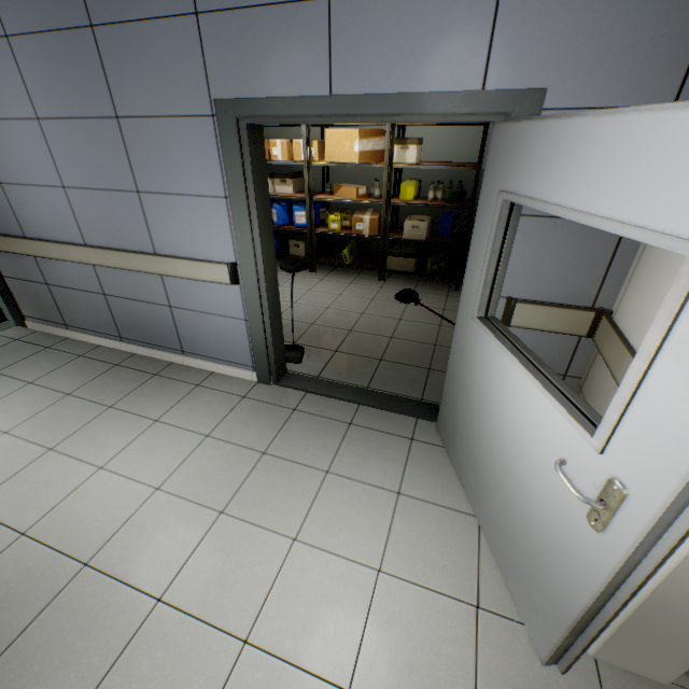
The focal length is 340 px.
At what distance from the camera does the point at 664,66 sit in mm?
1478

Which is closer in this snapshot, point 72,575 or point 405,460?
point 72,575

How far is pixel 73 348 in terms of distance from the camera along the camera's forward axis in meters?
3.78

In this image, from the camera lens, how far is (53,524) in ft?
6.75

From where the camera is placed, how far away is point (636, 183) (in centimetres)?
96

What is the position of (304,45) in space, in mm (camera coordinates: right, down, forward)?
(-220, -1625, 1874)

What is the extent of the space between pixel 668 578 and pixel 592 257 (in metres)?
1.49

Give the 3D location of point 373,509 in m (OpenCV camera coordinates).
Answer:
(0.18, 1.03, 2.15)

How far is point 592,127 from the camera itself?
1102 millimetres

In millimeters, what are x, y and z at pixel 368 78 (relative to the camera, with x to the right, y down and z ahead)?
(130, -1428, 1847)

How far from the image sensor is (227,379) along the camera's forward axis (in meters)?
3.30

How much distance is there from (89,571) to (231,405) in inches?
54.6

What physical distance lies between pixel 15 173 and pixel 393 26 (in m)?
3.42

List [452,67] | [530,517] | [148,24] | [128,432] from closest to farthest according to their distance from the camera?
[530,517], [452,67], [148,24], [128,432]

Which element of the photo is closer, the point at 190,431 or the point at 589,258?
the point at 589,258

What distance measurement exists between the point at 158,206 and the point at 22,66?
1.31m

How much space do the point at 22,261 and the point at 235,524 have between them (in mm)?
3697

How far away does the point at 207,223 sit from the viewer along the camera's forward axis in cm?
263

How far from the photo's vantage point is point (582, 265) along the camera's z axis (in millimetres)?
1937

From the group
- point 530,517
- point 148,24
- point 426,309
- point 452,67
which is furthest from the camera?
point 426,309

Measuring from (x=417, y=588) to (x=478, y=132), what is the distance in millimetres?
5431

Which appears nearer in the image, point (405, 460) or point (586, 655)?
point (586, 655)

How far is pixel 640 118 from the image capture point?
3.10 ft
